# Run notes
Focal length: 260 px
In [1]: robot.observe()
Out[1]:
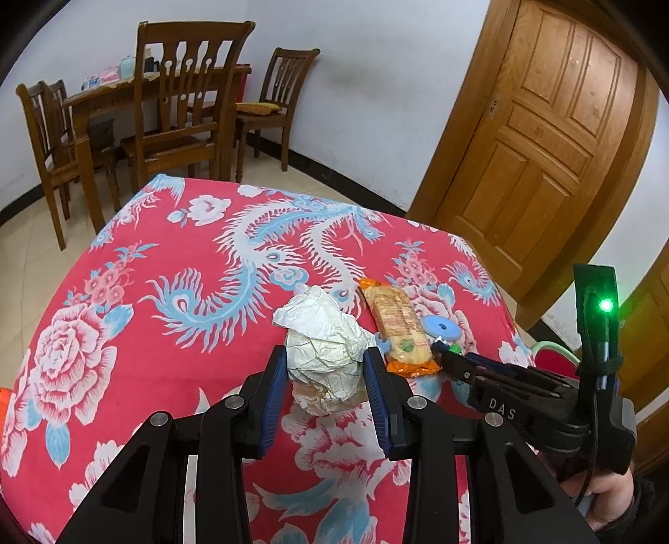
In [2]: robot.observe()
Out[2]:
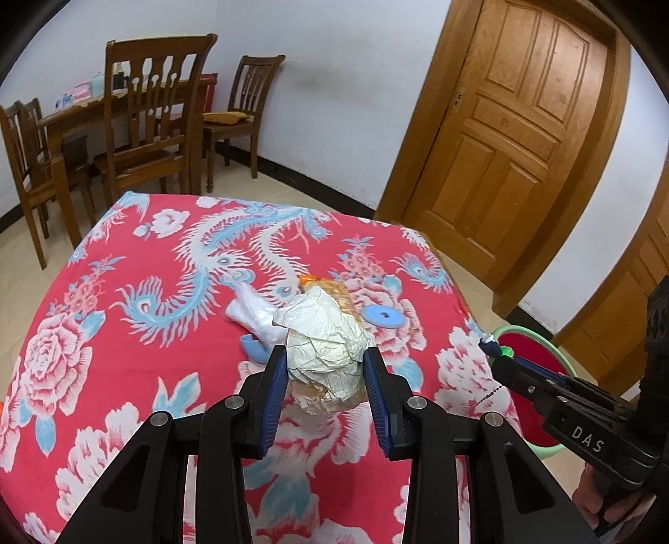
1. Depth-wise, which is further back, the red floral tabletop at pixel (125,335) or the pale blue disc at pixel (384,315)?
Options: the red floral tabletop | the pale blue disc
the pale blue disc
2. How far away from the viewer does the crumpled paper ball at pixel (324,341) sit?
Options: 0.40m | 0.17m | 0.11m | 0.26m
0.11m
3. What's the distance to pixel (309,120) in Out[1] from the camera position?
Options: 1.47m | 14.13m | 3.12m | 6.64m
1.47m
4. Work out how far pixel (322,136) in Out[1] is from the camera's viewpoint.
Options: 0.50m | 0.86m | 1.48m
1.48m
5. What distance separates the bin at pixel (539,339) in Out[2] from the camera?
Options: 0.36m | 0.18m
0.36m
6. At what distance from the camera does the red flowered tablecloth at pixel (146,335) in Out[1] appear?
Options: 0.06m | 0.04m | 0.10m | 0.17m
0.17m
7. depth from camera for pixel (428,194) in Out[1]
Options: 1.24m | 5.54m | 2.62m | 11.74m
1.24m
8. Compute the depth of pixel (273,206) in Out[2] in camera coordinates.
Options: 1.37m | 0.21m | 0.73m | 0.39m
0.39m
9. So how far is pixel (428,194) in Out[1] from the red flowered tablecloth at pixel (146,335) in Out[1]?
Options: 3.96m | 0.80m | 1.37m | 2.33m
1.37m
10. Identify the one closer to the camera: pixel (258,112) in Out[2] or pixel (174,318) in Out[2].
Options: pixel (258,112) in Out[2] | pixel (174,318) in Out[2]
pixel (174,318) in Out[2]
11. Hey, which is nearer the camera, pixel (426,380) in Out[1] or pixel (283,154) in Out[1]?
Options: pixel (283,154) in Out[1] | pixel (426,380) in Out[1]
pixel (426,380) in Out[1]
